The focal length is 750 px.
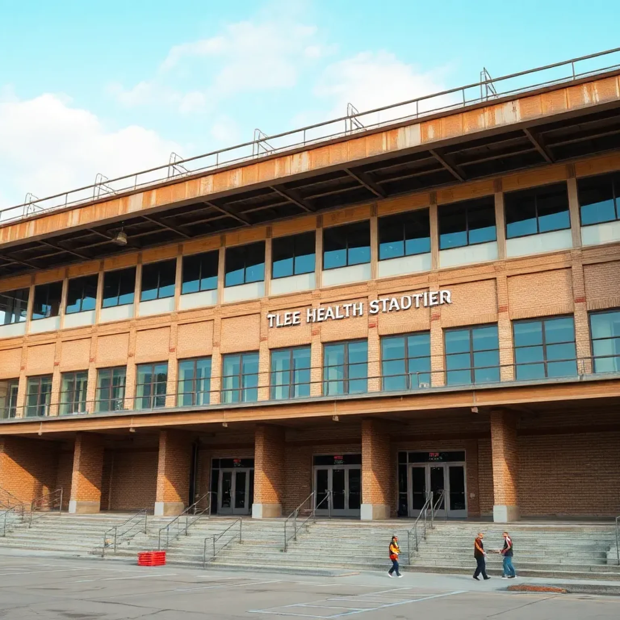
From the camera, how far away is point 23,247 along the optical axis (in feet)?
127

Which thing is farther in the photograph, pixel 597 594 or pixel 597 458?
pixel 597 458

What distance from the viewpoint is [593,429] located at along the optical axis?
86.8 ft

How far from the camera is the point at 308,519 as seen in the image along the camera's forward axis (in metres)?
28.0

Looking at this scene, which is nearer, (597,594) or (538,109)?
(597,594)

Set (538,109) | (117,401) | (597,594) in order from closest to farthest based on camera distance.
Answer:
(597,594), (538,109), (117,401)

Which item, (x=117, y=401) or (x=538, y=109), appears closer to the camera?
(x=538, y=109)

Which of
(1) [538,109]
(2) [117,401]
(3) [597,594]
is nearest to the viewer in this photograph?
(3) [597,594]

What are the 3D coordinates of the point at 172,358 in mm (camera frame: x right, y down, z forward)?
(-6364, 2227, 34750)

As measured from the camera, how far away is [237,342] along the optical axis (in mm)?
33250

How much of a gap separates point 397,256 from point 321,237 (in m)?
3.65

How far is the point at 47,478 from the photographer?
40344 millimetres

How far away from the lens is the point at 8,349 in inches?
1615

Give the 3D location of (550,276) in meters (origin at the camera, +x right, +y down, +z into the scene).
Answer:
(8.62, -1.19, 26.94)

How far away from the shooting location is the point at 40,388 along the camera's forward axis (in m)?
39.3

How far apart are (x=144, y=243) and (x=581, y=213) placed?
20762 mm

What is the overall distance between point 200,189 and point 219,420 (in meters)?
9.72

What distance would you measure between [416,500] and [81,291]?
2053 centimetres

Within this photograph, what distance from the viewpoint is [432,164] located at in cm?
2908

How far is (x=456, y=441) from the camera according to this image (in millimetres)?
29531

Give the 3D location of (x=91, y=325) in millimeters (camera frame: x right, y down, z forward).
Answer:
(-11041, 807, 38094)

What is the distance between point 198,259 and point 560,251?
54.6ft

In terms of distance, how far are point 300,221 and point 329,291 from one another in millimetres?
3592
